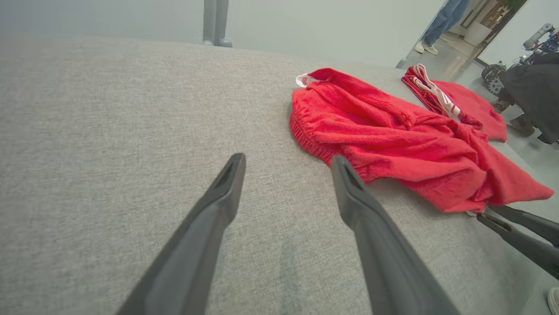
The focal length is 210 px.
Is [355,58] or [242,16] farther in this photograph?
[355,58]

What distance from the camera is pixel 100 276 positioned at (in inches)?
4.40

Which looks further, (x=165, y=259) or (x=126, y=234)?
(x=126, y=234)

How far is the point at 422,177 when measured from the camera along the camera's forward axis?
0.597ft

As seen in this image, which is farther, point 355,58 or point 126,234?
point 355,58

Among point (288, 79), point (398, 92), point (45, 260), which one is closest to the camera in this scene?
point (45, 260)

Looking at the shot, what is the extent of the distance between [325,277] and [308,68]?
306mm

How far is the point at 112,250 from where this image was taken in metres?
0.121

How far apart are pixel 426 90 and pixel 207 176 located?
0.441m

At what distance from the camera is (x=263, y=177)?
0.180m

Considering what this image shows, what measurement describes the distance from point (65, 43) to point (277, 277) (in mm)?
334

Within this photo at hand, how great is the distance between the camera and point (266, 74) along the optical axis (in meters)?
0.297

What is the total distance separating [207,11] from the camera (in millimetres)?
528

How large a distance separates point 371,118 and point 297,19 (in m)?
0.563

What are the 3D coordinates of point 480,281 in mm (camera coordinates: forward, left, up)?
(190, -193, -124)

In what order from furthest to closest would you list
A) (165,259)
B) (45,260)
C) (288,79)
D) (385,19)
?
(385,19)
(288,79)
(45,260)
(165,259)

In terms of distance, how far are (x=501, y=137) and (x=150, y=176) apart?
582 millimetres

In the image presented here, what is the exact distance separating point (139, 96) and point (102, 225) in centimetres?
12.6

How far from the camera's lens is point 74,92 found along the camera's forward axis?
18.3 cm

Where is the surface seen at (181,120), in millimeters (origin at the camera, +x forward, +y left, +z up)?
(195, 89, 28)

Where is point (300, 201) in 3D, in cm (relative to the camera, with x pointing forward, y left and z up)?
(17.6, -1.8, -4.2)

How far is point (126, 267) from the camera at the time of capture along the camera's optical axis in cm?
11.8

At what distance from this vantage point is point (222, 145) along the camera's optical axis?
0.621 ft
